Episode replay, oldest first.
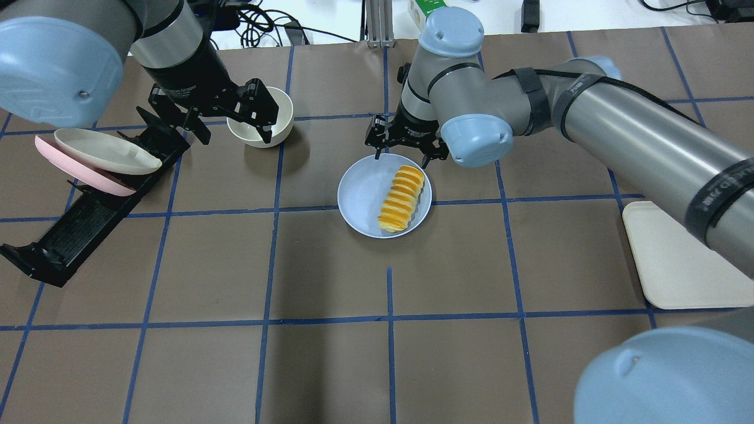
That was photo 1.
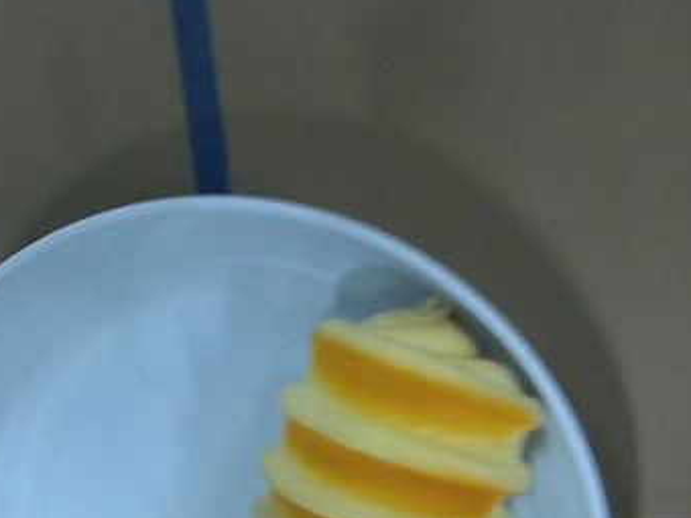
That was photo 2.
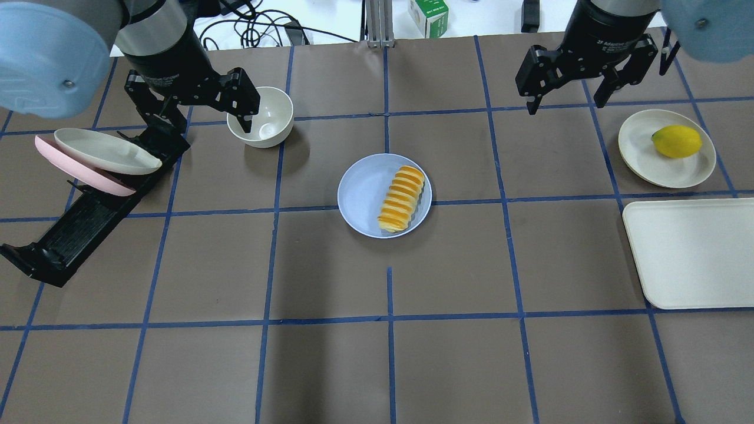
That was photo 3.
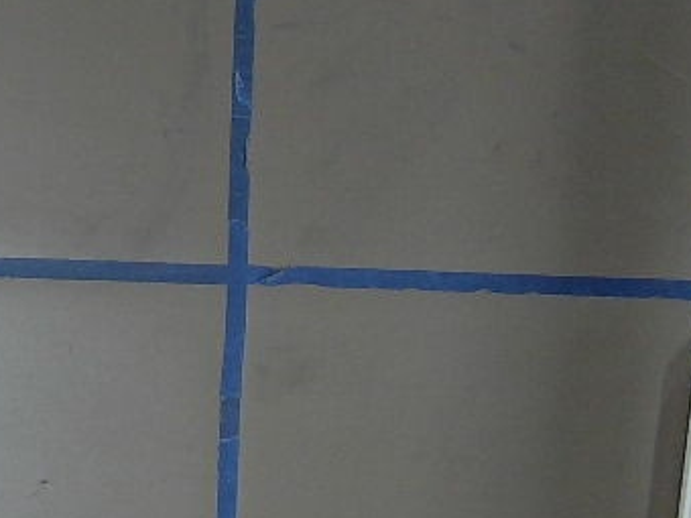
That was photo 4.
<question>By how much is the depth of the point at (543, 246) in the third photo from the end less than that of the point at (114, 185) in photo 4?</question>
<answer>198mm</answer>
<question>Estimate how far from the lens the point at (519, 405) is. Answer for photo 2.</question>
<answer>223mm</answer>
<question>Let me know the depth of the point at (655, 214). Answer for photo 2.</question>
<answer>248mm</answer>
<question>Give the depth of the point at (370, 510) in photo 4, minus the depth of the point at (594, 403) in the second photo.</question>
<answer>229mm</answer>
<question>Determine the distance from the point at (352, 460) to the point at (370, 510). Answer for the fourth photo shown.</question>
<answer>29mm</answer>
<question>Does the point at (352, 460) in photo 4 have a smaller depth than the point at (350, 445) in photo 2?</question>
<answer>no</answer>
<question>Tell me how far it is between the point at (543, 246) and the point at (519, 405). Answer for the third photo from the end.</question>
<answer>48mm</answer>
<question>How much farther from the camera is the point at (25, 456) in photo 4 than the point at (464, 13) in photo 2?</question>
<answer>214mm</answer>
